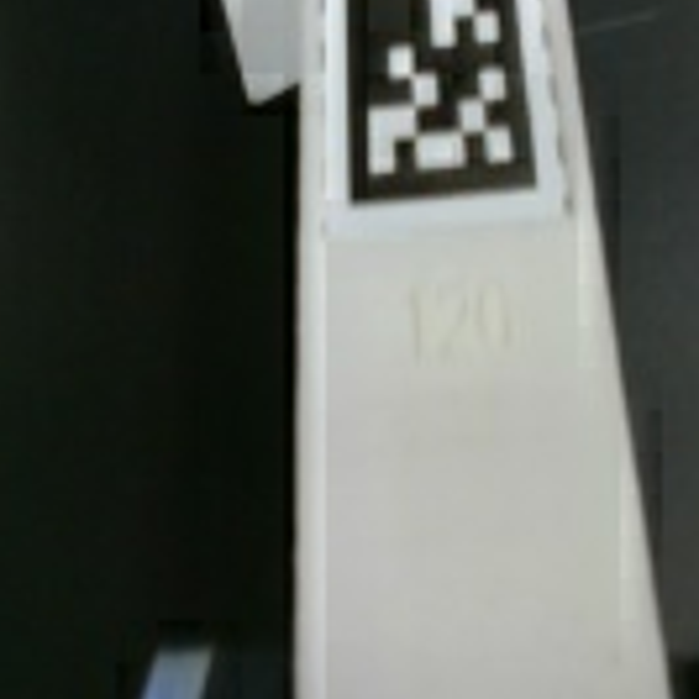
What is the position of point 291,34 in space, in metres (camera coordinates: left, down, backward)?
(0.009, -0.028, -0.131)

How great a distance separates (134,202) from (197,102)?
0.014 metres

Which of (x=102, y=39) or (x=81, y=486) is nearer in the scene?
(x=81, y=486)

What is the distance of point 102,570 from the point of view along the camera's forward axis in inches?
4.14

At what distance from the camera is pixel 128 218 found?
0.402ft

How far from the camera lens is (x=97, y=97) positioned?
13.0 centimetres

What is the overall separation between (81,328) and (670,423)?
0.265 ft

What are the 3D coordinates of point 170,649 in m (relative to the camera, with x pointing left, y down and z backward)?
(0.021, 0.020, -0.102)

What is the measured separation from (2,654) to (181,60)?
2.23 inches

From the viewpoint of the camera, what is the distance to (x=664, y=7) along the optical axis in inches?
5.43

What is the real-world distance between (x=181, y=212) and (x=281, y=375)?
22 millimetres

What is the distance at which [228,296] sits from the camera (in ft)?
0.388

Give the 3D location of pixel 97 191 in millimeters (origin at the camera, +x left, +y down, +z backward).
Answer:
(37, -13, -124)

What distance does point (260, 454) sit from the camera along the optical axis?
0.110 meters

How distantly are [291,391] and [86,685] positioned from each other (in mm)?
32

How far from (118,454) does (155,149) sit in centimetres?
3.0

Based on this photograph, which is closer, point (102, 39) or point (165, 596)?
point (165, 596)

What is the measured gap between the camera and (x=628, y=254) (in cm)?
12.1

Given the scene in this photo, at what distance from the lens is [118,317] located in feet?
0.384

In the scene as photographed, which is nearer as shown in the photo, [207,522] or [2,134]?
[207,522]

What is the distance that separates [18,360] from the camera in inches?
4.52
